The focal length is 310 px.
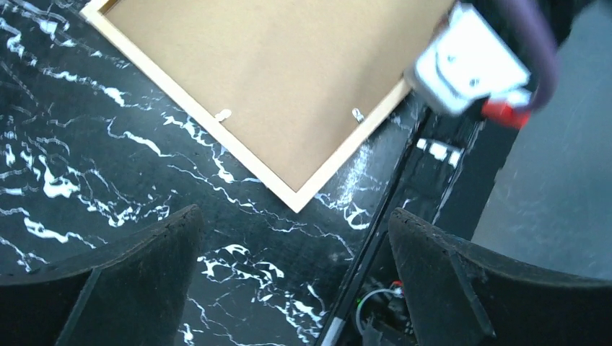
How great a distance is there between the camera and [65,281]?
64 millimetres

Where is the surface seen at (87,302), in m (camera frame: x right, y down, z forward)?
(-0.048, 0.028, 0.069)

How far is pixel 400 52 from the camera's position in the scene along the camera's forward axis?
38.7 cm

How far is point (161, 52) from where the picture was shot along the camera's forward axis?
0.36 m

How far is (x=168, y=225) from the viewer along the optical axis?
0.11m

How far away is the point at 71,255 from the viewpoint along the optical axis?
1.174ft

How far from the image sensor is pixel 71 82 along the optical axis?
0.36 meters

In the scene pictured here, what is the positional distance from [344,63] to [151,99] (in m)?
0.24

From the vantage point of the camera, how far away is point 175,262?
117 mm

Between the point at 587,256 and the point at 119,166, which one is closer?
the point at 119,166

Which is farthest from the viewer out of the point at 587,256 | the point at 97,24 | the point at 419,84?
the point at 587,256

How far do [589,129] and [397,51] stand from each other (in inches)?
11.42

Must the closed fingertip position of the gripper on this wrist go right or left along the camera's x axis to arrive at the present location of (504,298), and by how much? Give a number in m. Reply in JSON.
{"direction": "right", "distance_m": 0.047}

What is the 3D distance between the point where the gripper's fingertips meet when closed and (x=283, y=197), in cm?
22.3

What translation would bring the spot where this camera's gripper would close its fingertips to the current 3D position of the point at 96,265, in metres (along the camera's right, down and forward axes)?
(-0.049, 0.005, -0.071)

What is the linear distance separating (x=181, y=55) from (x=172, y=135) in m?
0.10

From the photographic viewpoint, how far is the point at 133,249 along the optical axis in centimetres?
9.2

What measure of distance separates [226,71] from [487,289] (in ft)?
1.18

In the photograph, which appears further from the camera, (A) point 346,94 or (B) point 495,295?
(A) point 346,94

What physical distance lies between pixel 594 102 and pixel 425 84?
1.328 ft

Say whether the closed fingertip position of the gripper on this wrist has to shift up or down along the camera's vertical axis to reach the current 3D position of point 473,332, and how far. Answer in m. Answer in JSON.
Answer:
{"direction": "down", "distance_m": 0.022}

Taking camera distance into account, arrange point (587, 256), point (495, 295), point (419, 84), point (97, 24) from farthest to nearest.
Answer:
point (587, 256), point (97, 24), point (419, 84), point (495, 295)

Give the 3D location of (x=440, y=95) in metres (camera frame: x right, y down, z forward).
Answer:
(0.083, -0.048, 0.184)

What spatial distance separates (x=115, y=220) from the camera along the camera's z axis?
0.36 metres

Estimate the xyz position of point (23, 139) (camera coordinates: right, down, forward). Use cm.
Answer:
(-32.0, -4.2, 35.6)

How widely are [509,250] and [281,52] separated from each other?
1.269ft
